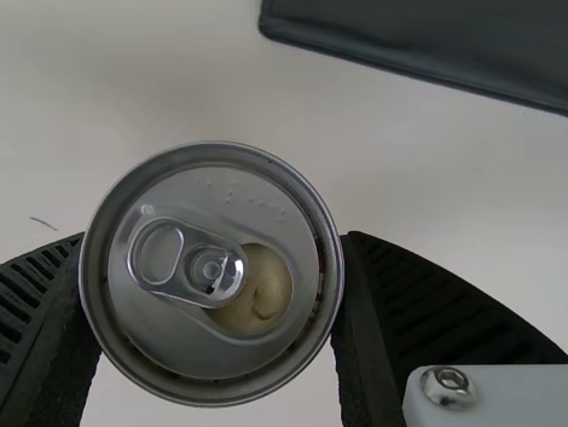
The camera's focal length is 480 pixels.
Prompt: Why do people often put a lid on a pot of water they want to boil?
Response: To keep heat in so it boils faster

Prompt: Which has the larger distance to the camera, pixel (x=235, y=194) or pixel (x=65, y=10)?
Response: Pixel (x=65, y=10).

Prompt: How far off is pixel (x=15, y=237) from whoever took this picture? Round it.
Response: Around 35 cm.

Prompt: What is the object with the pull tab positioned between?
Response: It is between the two black, ribbed fingers of the gripper.

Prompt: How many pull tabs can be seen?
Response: There is one pull tab.

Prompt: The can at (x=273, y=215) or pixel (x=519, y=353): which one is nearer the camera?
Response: Pixel (x=519, y=353).

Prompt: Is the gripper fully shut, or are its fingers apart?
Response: Its fingers are apart, with a can between them.

